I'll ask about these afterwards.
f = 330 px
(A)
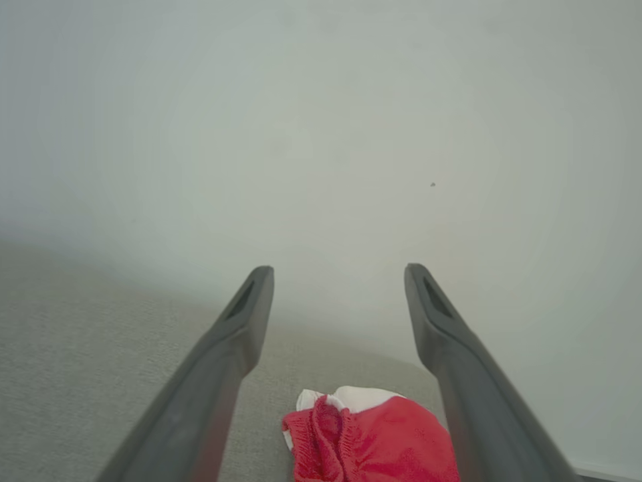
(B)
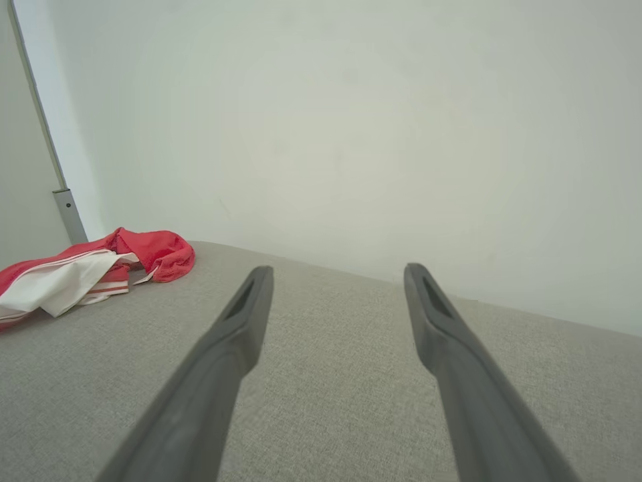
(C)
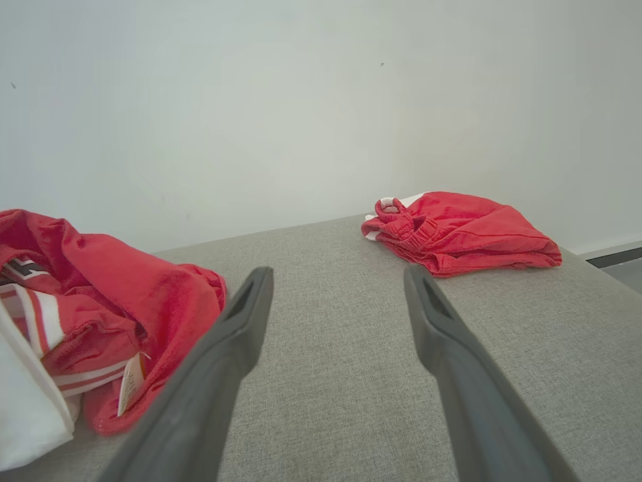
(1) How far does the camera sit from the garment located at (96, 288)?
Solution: Close to 23.1 centimetres.
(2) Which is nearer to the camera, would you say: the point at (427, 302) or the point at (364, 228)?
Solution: The point at (427, 302) is the nearer one.
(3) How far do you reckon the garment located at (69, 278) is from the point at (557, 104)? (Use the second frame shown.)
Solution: Around 62.8 centimetres.
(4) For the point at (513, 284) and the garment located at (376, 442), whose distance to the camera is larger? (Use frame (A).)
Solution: The point at (513, 284), I'd say.
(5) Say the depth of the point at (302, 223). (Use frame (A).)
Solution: I'd say 47.8 centimetres.
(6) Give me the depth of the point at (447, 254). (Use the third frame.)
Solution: The camera is 29.8 centimetres from the point at (447, 254).
